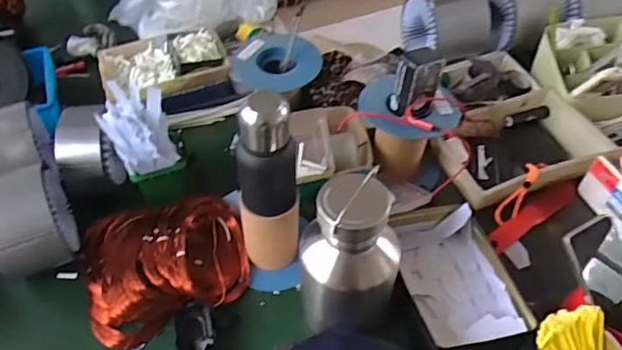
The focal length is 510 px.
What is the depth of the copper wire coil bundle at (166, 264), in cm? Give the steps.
Opposite edges: (87, 291), (248, 255)
Real size: about 25.6 cm
Size in pixels = sqrt((248 - 87)^2 + (291 - 255)^2) = 165 px
Distance = focal length * real size / size in pixels = 510 * 25.6 / 165 = 79.1 cm
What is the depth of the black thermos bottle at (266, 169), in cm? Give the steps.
Opposite edges: (263, 90), (271, 270)
Real size: about 23.9 cm
Size in pixels = sqrt((271 - 263)^2 + (270 - 90)^2) = 180 px
Distance = focal length * real size / size in pixels = 510 * 23.9 / 180 = 67.7 cm
